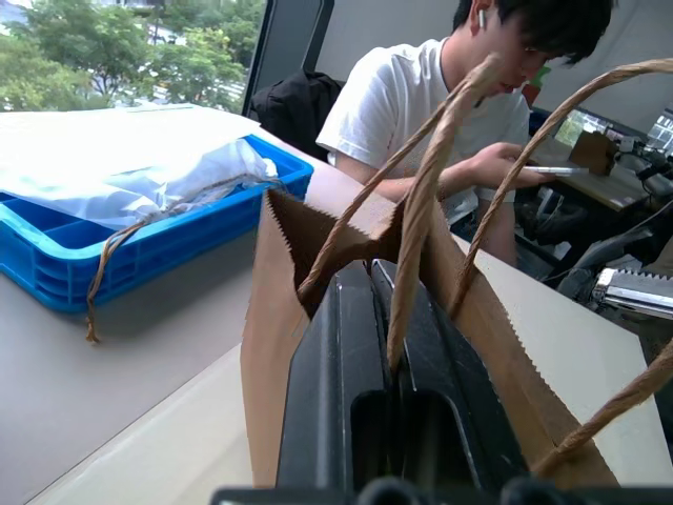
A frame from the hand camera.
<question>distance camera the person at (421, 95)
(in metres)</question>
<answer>0.80</answer>
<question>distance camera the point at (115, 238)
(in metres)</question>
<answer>0.30</answer>
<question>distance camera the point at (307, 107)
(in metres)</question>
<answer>0.88</answer>
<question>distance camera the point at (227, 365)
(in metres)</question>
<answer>0.31</answer>
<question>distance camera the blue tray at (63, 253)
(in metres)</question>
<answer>0.27</answer>
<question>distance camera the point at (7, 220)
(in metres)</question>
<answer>0.27</answer>
